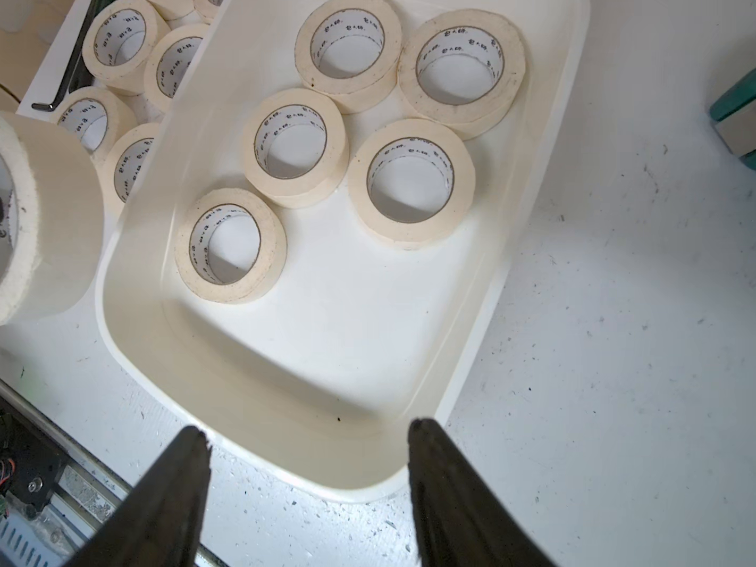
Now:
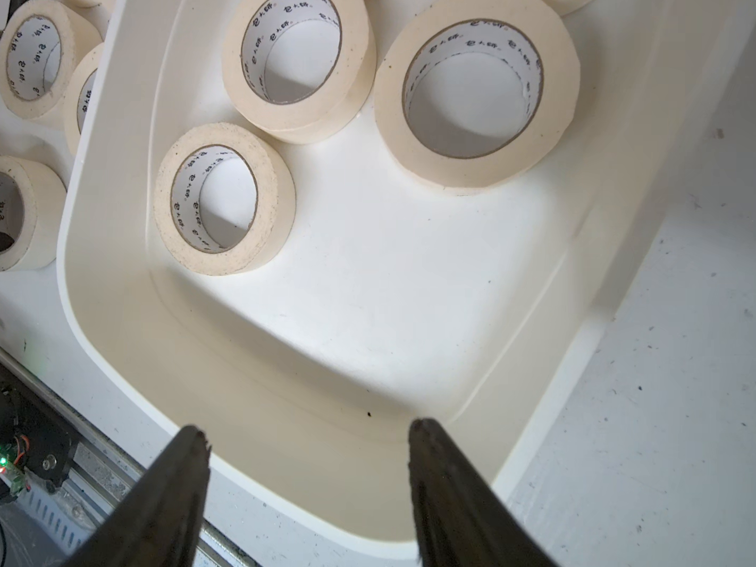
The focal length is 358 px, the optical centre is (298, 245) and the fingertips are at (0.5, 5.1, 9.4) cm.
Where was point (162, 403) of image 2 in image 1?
[175, 400]
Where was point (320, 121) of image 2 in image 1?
[310, 192]
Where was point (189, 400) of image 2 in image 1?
[197, 403]
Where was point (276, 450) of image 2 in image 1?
[267, 441]
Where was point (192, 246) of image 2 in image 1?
[204, 278]
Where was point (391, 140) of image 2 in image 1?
[359, 208]
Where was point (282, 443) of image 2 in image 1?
[271, 437]
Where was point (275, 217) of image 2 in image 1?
[273, 259]
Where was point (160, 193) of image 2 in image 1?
[181, 237]
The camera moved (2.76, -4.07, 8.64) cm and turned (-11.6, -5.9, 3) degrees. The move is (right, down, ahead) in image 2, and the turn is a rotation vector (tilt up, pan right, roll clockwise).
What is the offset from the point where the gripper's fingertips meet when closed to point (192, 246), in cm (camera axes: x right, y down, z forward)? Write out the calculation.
Same point in image 1: (204, 278)
Lens distortion: small
Corrected for the turn = (204, 278) rotated by (11.6, 5.9, -3) degrees = (242, 209)
Shift in x = 242 - 192 = 50 px
Pixels from centre = 242 - 298 = -56 px
Depth = (focal length · move right - pixels from centre · move ahead) / shift = (358 · 2.76 - (-56) · 8.64) / 50 = (988.08 - (-483.84)) / 50 = 1471.92 / 50 = 29.4 cm
Right of the camera = (x - centre x) · depth / focal length = (192 - 298) · 29.4 / 358 = -8.7 cm
Down from the camera = (y - centre y) · depth / focal length = (246 - 245) · 29.4 / 358 = 0.1 cm
Offset = (right, down, depth) - fingertips = (-8.7, 0.1, 29.4) - (0.5, 5.1, 9.4) = (-9.2, -5.0, 20.0) cm
If I closed now, would that point be between the fingertips? no
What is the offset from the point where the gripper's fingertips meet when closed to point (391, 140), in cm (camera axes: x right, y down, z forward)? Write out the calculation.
Same point in image 1: (359, 208)
Lens distortion: small, but non-square pixels can throw off triangulation
Depth ≈ 23.9 cm
Right of the camera ≈ 6.2 cm
Down from the camera ≈ -6.5 cm
Offset = (right, down, depth) - fingertips = (6.2, -6.5, 23.9) - (0.5, 5.1, 9.4) = (5.7, -11.6, 14.5) cm
If I closed now, would that point be between the fingertips? no
